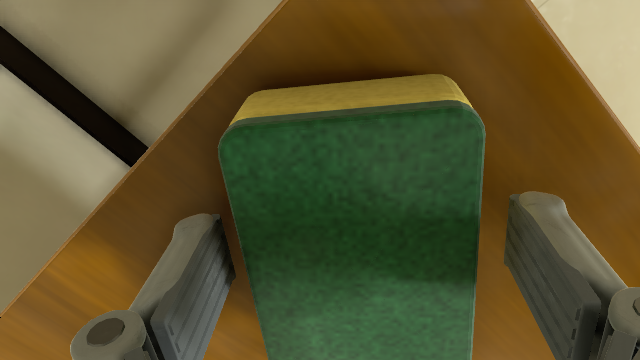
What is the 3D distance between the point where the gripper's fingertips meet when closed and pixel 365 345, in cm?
3.2

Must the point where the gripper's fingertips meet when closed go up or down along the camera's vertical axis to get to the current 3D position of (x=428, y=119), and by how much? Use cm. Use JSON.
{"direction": "up", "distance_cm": 3.3}

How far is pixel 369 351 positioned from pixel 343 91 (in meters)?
0.080

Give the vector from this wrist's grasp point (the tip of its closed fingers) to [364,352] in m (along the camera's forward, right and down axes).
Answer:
(0.006, 0.001, 0.034)

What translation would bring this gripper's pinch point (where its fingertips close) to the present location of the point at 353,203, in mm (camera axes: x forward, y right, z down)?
(-20, -4, -14)

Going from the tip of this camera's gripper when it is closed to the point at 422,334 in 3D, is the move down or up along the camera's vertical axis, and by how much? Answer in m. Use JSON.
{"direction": "down", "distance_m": 0.027}

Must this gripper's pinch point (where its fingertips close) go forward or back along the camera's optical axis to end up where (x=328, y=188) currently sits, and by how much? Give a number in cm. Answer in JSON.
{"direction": "back", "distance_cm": 2.1}

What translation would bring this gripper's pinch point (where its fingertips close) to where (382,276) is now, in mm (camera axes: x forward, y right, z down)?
(-9, 5, 7)

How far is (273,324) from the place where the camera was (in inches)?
5.38

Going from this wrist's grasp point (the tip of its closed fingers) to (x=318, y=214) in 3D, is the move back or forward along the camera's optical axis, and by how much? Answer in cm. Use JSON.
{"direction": "back", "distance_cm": 1.8}

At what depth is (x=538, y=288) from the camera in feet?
0.368

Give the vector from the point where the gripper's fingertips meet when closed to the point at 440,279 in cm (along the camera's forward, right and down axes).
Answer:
(-1.0, 2.0, 0.8)

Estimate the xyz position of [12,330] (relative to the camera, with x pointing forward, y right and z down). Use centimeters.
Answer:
(19.3, -13.2, 6.5)

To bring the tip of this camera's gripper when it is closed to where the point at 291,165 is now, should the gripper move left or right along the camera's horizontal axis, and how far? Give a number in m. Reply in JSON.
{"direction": "left", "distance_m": 0.020}

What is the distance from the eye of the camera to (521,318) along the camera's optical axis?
17.2cm

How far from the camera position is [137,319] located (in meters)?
0.099

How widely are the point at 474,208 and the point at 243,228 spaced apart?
6.0 cm

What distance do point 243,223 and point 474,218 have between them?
0.197 ft

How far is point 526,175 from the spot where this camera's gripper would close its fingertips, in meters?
0.058

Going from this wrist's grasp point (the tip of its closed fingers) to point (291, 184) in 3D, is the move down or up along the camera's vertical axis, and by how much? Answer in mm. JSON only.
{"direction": "up", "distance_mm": 18}
